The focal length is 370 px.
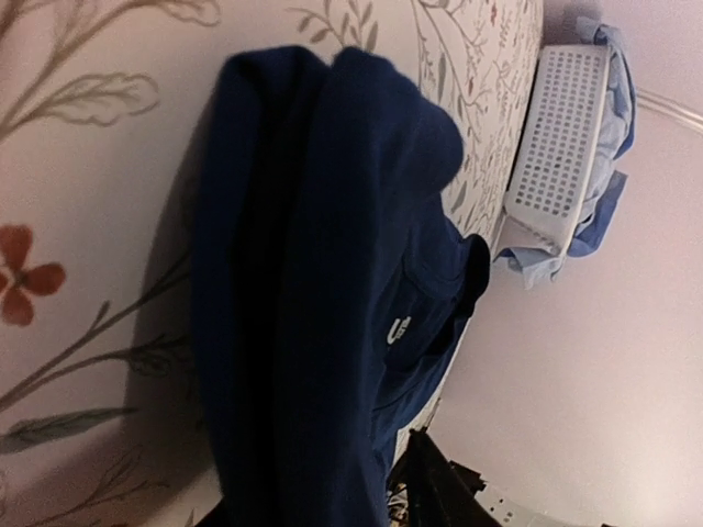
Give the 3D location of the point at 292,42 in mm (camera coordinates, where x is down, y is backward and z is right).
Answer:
(-44, -66, -11)

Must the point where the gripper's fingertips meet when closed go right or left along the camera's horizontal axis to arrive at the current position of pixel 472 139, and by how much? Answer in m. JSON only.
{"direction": "right", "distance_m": 0.081}

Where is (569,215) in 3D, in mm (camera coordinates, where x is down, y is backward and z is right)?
(-56, -430, 290)

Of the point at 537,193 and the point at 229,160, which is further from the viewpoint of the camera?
the point at 537,193

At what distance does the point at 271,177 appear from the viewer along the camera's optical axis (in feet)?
0.219

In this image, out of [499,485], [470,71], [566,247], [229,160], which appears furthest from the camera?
[499,485]

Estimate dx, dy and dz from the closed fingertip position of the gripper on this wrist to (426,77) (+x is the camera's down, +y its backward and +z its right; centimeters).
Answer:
(-12.1, -3.6, 3.0)

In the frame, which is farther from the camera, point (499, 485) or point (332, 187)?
point (499, 485)

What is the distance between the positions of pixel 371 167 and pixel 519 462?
2.767 ft

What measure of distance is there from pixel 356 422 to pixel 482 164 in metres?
0.259

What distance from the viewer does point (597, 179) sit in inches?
16.39

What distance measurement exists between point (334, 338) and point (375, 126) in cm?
4.0

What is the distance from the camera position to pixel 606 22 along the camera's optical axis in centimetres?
40.5

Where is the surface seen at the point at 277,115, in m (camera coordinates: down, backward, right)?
(-0.027, -0.066, -0.013)

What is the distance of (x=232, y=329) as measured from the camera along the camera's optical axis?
6.6cm

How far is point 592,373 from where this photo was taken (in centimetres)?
60.9

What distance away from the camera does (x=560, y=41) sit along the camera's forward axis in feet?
1.668

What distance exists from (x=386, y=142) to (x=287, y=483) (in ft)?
0.244

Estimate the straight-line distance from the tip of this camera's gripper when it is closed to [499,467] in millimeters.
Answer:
796

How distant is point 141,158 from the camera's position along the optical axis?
49mm

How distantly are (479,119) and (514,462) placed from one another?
2.467 feet

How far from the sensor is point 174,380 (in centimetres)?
7.0

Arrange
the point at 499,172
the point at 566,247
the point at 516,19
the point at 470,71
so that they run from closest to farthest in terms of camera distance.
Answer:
1. the point at 470,71
2. the point at 516,19
3. the point at 499,172
4. the point at 566,247

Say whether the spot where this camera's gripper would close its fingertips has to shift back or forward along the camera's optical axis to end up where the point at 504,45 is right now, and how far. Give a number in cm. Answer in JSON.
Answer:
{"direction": "forward", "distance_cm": 14.3}

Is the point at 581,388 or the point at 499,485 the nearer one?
the point at 581,388

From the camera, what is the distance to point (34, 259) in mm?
38

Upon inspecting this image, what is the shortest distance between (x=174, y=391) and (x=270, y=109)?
0.060 meters
